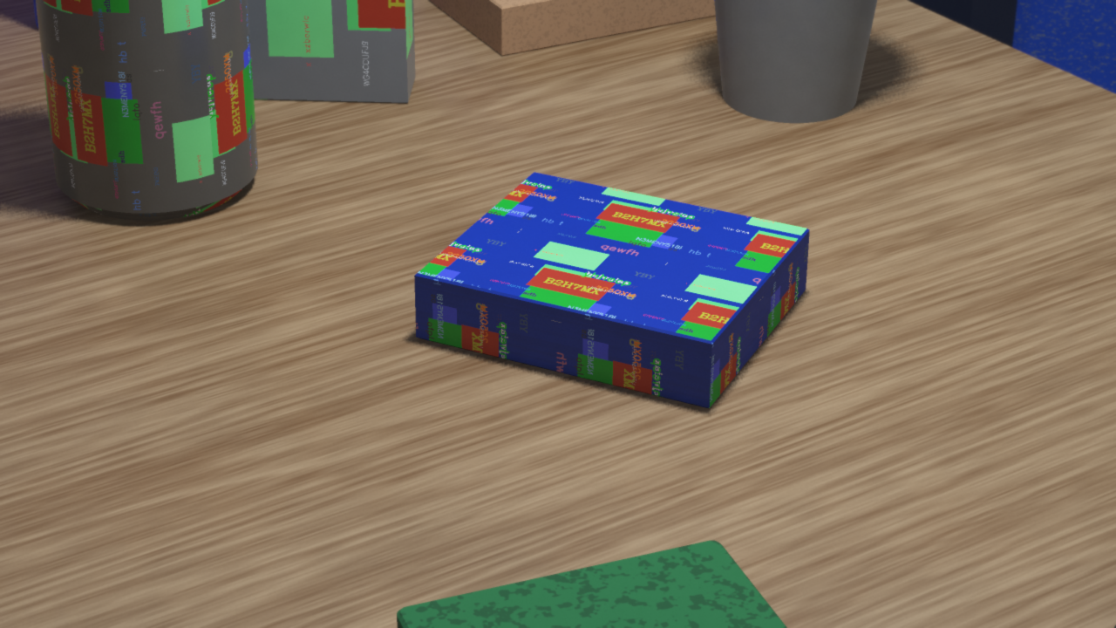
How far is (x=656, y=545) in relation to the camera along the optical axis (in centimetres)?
67.6

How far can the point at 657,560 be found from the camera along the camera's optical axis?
24.61 inches

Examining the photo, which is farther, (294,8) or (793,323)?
(294,8)

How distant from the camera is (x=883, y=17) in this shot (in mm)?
1064

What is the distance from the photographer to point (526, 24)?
3.337ft

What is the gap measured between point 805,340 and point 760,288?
0.031 m

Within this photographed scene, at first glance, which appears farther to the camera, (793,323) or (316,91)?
(316,91)

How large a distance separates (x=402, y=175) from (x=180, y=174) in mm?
95

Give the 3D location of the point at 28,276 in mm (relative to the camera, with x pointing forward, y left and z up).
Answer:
(827, 195, 14)

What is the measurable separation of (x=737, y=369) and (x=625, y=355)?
4.1 centimetres

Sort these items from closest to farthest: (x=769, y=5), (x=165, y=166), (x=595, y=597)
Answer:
(x=595, y=597) → (x=165, y=166) → (x=769, y=5)

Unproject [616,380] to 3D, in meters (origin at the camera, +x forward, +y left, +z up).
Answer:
(0.757, -0.020, -0.023)

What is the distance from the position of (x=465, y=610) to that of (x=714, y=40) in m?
0.490

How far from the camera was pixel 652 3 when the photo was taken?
1.044m

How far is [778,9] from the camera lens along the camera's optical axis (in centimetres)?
92.5

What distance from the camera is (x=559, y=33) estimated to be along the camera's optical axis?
1027 mm

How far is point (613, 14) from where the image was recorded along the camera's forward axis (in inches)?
40.82

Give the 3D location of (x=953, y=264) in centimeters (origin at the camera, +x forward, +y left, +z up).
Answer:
(84.0, -14.8, 1.8)

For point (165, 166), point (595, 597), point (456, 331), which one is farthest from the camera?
point (165, 166)

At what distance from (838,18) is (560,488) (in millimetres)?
309

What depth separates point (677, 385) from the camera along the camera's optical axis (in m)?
0.747

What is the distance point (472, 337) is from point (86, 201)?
184 millimetres

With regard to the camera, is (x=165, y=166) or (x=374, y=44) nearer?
(x=165, y=166)
